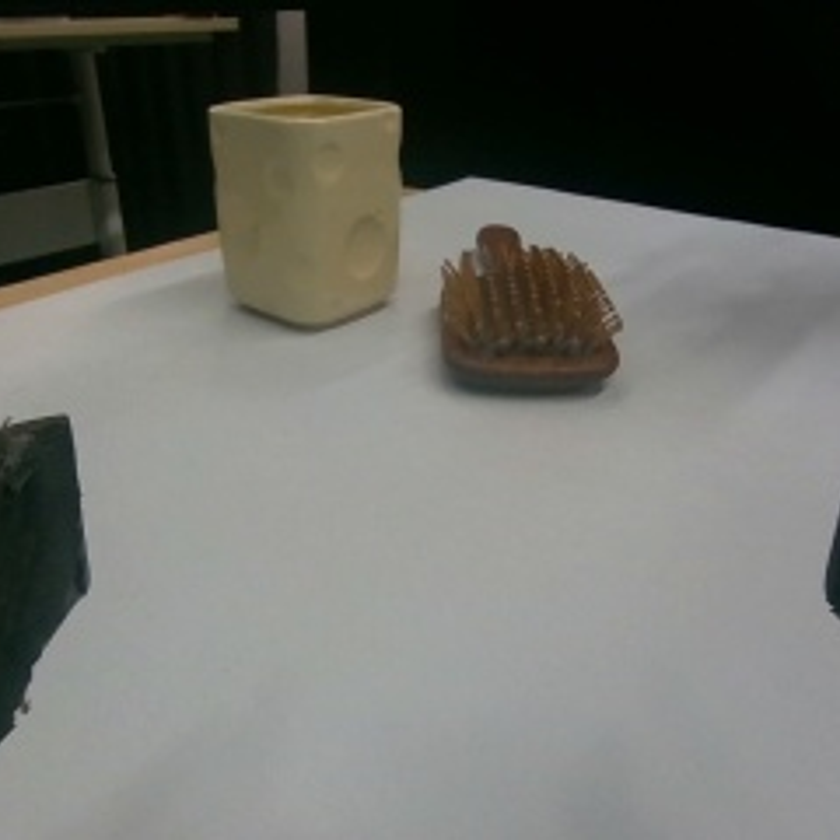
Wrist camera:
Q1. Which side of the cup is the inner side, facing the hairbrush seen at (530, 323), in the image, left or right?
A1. right

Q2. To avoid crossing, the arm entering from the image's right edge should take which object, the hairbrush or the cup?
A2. the hairbrush

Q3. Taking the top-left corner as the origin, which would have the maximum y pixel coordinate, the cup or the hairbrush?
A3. the hairbrush

